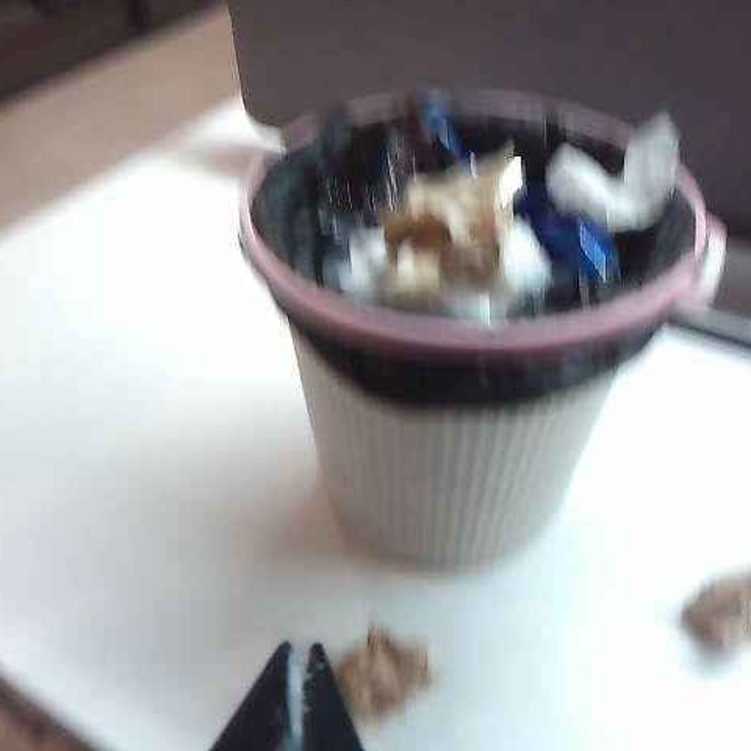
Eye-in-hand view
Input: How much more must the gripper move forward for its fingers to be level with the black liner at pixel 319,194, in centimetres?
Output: 37.8 centimetres
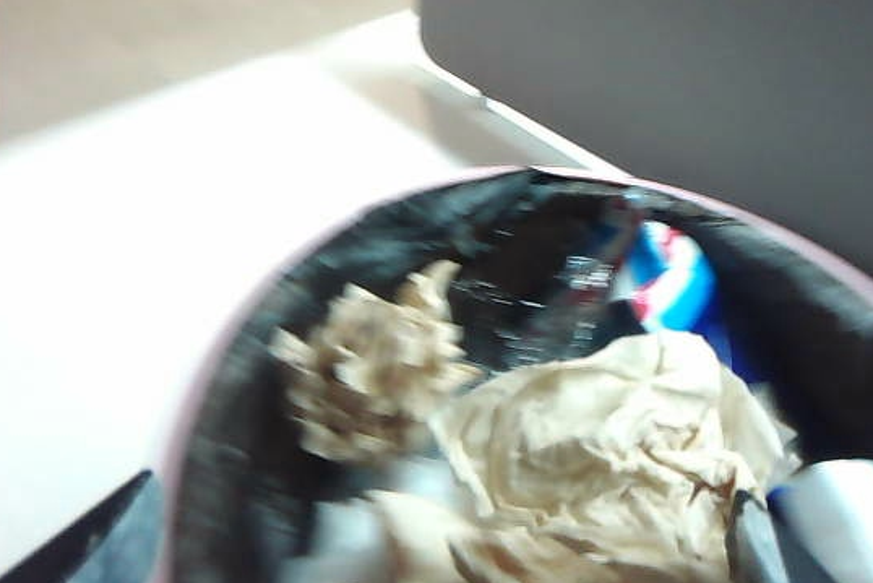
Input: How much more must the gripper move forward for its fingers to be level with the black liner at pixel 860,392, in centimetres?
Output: 11.9 centimetres
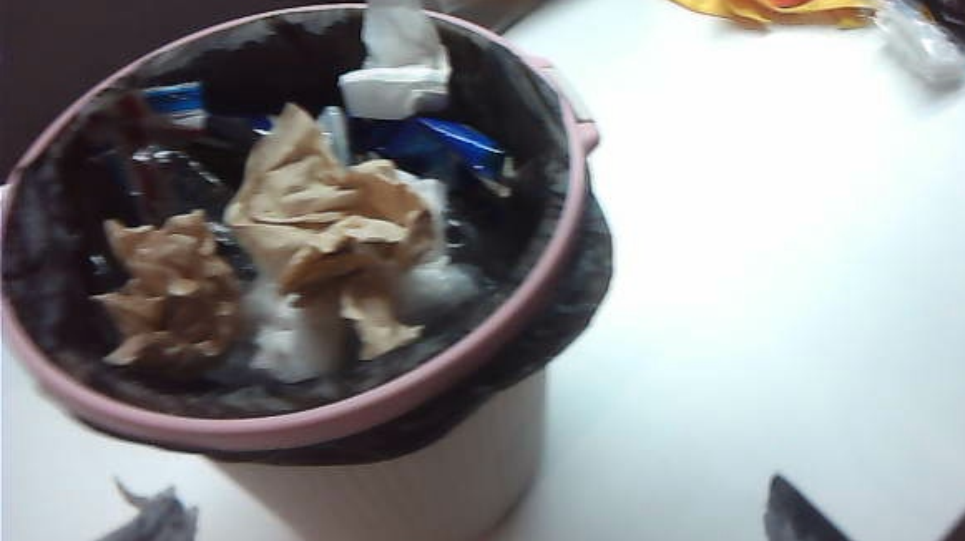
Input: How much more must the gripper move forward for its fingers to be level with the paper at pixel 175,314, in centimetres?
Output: 16.1 centimetres
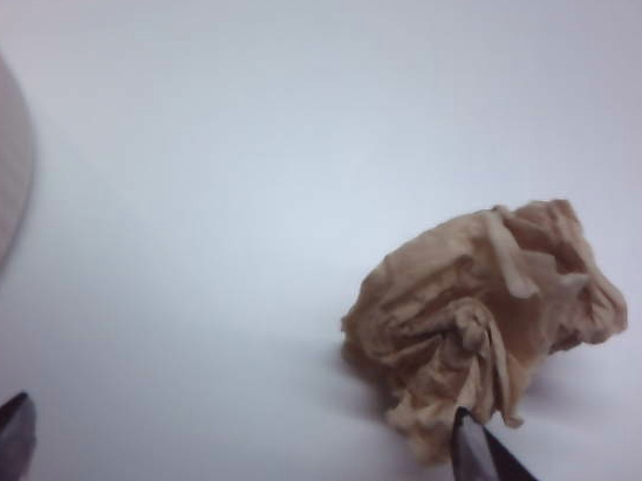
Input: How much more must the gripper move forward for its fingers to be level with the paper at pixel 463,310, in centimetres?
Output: 2.6 centimetres
